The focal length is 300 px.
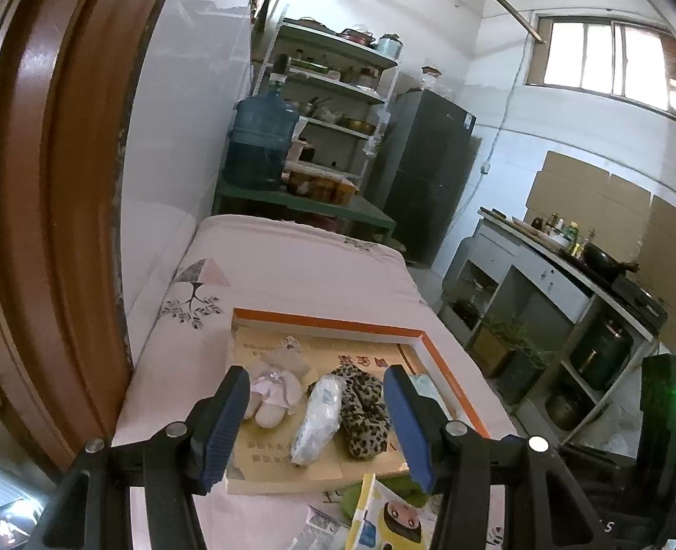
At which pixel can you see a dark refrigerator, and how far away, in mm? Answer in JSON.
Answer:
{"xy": [427, 171], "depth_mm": 2233}

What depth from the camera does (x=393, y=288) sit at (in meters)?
0.65

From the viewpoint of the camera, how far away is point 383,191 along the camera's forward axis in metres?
2.30

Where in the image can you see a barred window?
(609, 56)

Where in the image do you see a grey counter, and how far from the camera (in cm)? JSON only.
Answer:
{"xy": [557, 276], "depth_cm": 105.9}

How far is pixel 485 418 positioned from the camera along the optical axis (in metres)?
0.36

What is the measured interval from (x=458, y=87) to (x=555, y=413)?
9.406 feet

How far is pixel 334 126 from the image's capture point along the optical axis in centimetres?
206.3

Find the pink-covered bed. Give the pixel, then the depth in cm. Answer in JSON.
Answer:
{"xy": [302, 267], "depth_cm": 59.7}

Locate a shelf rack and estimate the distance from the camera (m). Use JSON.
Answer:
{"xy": [336, 89], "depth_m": 2.021}

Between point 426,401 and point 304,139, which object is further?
point 304,139

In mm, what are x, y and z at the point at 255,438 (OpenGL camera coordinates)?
(-75, -151, -236)

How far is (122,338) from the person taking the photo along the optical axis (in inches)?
8.62

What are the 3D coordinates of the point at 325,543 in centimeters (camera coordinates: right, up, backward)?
(-0.5, -19.3, -14.6)

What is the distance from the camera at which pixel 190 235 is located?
59.5 centimetres

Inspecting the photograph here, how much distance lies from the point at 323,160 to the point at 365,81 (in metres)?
0.82

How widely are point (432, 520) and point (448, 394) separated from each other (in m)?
0.20

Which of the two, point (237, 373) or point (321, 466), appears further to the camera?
point (321, 466)

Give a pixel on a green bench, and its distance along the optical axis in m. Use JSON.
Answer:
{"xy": [302, 201], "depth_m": 1.185}

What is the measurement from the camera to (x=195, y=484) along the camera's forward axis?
5.4 cm

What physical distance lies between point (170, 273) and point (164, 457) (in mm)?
432

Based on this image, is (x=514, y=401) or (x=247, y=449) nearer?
(x=247, y=449)

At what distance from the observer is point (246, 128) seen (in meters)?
1.03
